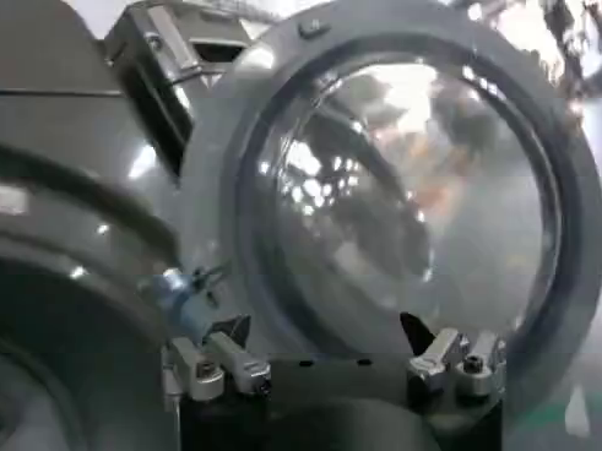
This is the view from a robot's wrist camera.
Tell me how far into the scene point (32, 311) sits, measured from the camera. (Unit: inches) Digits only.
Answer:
13.2
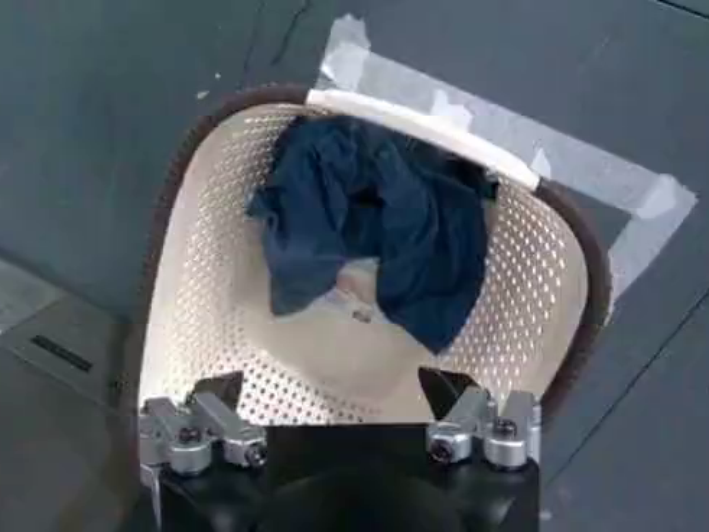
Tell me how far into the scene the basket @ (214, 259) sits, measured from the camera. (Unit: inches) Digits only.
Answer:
15.8
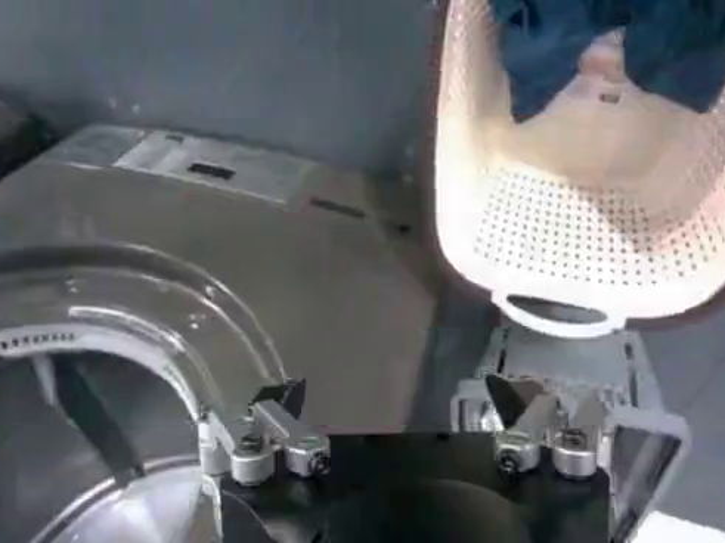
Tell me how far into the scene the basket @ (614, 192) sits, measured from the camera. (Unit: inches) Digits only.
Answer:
21.8
